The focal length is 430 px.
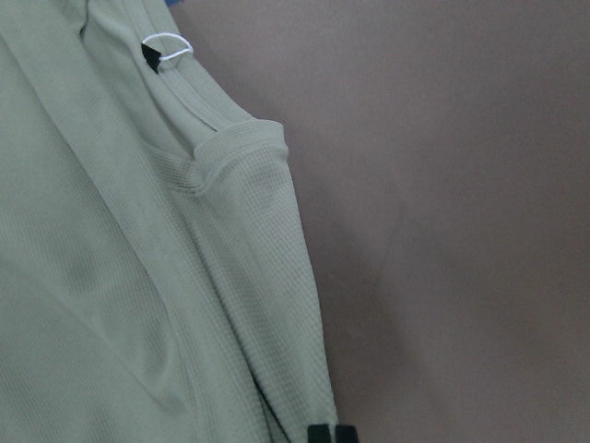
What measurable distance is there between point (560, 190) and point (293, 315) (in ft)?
0.56

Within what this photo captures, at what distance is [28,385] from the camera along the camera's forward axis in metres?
0.24

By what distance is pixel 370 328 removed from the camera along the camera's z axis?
0.24m

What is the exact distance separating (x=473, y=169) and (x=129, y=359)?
0.22 m

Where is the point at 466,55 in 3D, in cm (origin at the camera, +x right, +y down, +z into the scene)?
(10.4, -10.0, 26.0)

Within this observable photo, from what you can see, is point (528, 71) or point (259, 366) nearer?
point (259, 366)

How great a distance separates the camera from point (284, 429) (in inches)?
6.94

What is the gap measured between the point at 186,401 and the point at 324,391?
80 millimetres

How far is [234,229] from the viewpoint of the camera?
22.0cm

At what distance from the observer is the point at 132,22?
10.76 inches

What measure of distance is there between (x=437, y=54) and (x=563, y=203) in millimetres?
114

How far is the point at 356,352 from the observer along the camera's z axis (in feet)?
0.79

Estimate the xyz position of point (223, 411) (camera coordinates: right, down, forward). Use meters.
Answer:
(-0.031, 0.082, 0.183)

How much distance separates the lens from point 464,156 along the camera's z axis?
25.0 centimetres

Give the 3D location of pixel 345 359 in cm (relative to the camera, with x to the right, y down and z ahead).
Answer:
(2.8, 7.8, 23.9)

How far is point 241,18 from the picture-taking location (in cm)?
28.1

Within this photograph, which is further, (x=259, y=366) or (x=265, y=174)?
(x=265, y=174)

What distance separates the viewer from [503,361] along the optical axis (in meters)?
0.23

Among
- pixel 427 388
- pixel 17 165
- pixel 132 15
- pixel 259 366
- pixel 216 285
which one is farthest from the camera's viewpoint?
pixel 132 15

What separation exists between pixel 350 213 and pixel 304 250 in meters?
0.06

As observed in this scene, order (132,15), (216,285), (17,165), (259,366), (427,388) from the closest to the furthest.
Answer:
(259,366) < (216,285) < (427,388) < (17,165) < (132,15)

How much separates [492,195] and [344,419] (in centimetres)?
15.1

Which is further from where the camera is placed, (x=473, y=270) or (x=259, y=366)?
(x=473, y=270)
